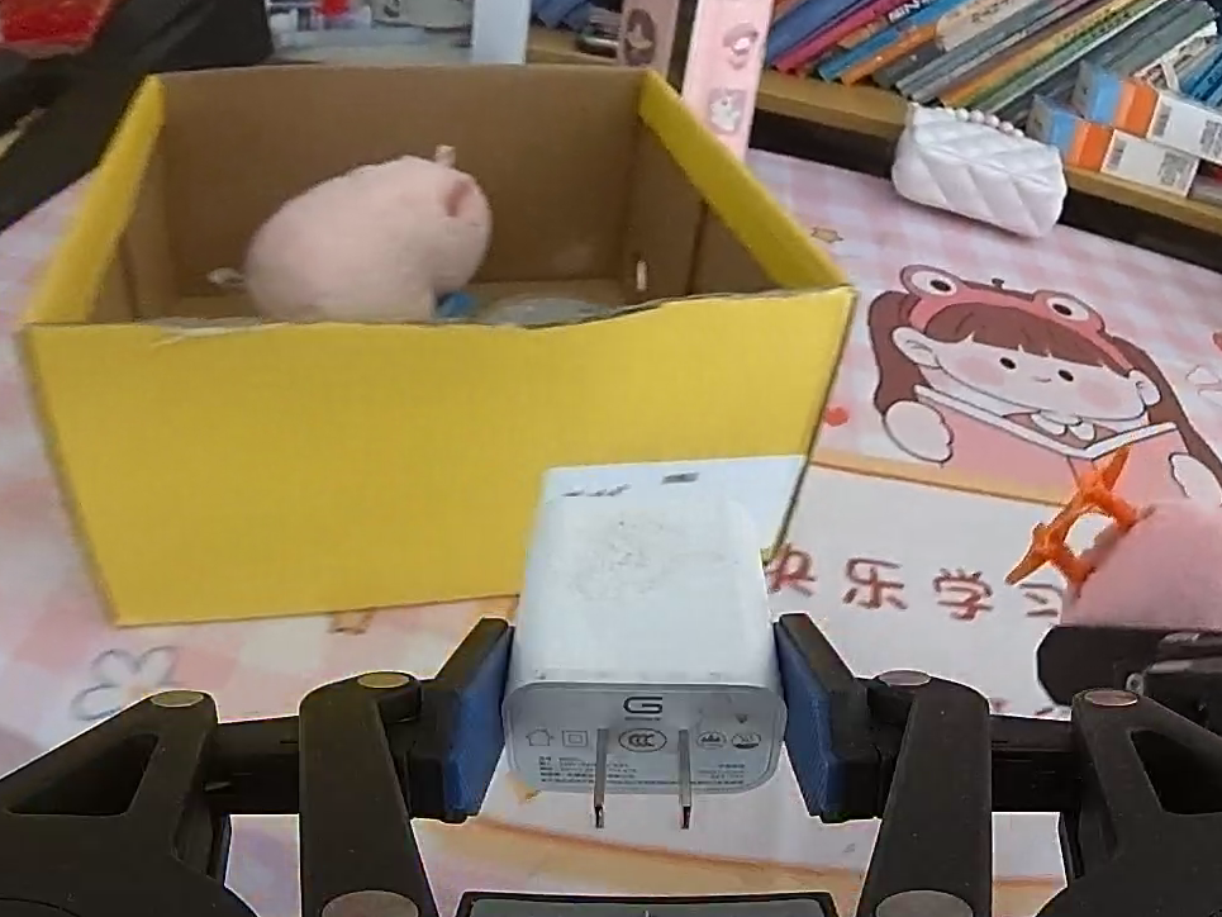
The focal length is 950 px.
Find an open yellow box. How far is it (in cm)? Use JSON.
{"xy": [421, 423], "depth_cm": 25.4}
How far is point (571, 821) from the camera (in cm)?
25.0
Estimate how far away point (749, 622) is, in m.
0.130
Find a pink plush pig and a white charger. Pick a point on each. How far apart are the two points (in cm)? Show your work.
Pink plush pig: pixel (370, 240), depth: about 35.5 cm
White charger: pixel (645, 609), depth: about 13.1 cm
Difference in the image plane: about 14.4 cm
Depth difference = 35.5 - 13.1 = 22.4 cm
Straight-line distance = sqrt(difference in the image plane^2 + depth difference^2) = sqrt(14.4^2 + 22.4^2) = 26.6 cm
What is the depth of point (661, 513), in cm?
14.8
